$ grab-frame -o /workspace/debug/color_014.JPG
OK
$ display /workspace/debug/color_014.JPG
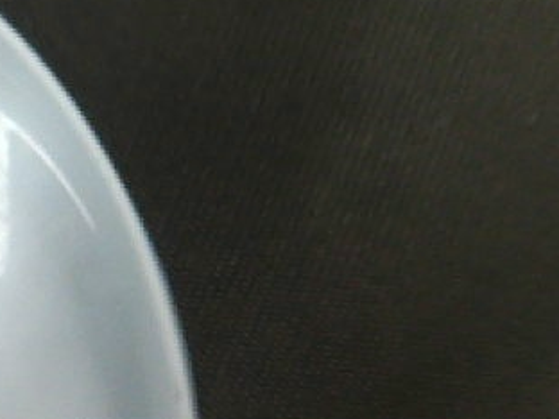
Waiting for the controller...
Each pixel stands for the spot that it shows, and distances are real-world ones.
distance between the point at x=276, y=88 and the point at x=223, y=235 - 0.039 meters
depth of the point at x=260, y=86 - 0.219 meters
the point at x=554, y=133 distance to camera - 0.229 meters
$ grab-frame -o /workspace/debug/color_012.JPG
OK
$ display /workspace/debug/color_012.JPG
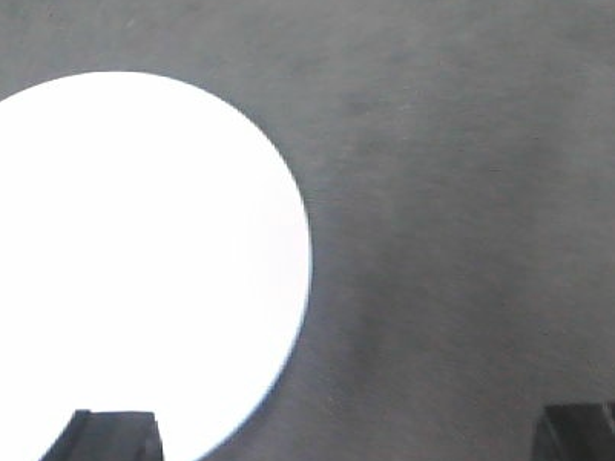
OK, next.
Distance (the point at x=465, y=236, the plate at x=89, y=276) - 0.167 meters
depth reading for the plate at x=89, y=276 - 0.337 meters
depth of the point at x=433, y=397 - 0.313 meters
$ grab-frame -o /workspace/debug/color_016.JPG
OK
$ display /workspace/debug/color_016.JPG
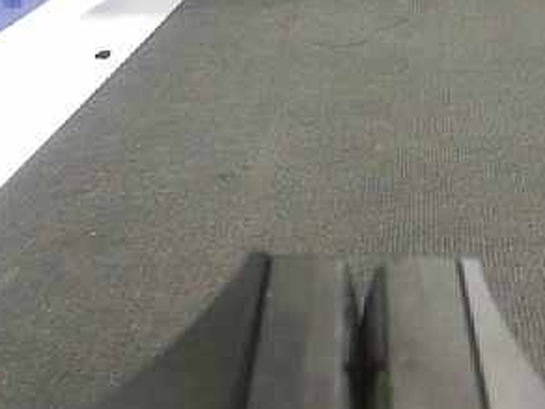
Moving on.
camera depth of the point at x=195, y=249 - 0.443 meters
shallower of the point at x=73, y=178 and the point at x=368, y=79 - The point at x=73, y=178
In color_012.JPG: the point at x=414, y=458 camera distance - 0.304 meters
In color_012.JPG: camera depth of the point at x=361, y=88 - 0.371 meters
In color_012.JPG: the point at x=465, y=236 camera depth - 0.338 meters
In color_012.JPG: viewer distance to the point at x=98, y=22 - 0.392 meters
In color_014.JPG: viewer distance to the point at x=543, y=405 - 0.217 meters
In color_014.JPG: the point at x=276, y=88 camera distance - 0.220 meters
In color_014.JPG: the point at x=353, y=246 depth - 0.217 meters
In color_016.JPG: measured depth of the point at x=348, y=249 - 0.434 meters
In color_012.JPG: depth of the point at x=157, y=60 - 0.383 meters
